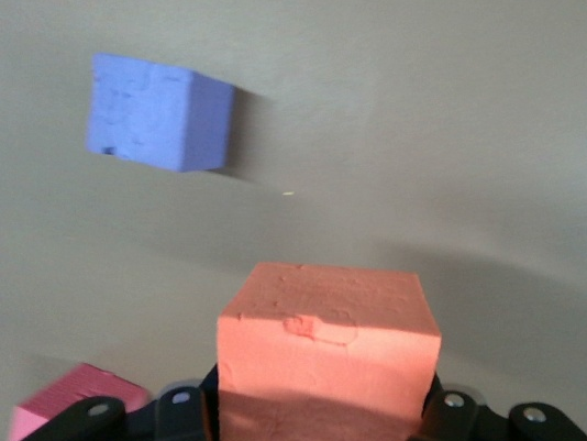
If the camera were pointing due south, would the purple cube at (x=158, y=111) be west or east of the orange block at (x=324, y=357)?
east

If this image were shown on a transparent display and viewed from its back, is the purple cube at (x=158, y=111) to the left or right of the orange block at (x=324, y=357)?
right

